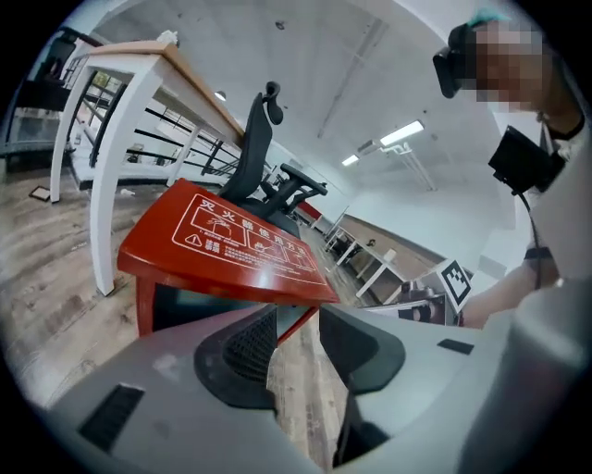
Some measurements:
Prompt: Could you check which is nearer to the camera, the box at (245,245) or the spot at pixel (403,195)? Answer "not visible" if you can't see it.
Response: the box at (245,245)

